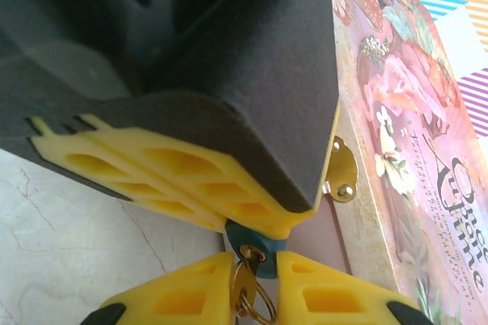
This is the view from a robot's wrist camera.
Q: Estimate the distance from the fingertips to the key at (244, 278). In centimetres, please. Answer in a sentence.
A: The key at (244, 278) is located 0.6 centimetres from the end effector's fingertips.
